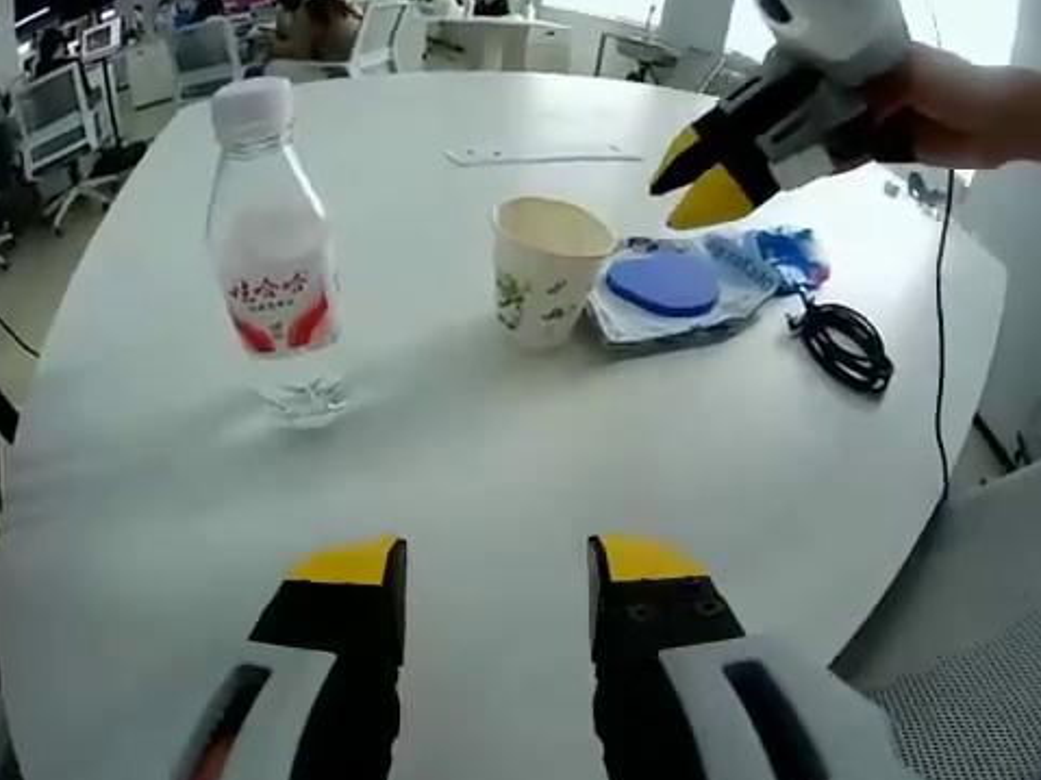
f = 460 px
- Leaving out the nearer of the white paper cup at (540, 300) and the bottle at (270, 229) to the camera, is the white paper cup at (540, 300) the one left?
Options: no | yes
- yes
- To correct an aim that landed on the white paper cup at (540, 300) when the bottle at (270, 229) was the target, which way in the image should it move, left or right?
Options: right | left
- left
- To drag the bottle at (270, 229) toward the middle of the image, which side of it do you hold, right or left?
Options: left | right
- right
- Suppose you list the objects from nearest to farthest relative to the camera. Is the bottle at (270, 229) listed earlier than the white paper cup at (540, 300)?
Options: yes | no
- yes
